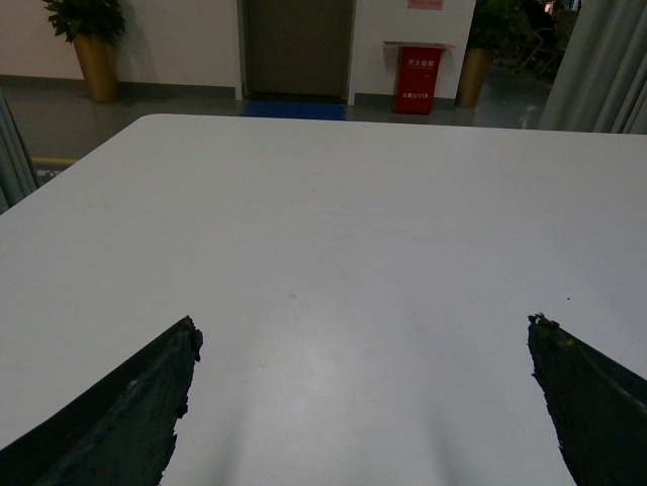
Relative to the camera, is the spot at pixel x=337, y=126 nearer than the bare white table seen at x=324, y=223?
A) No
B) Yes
A
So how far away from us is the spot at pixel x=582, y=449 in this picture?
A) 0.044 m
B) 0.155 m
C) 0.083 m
C
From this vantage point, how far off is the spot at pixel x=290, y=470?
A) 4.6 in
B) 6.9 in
B
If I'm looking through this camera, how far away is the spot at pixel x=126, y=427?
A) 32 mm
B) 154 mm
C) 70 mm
C
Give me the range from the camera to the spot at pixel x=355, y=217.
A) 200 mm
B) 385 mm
B
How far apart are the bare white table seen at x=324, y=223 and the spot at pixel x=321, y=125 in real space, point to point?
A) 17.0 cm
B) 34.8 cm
B
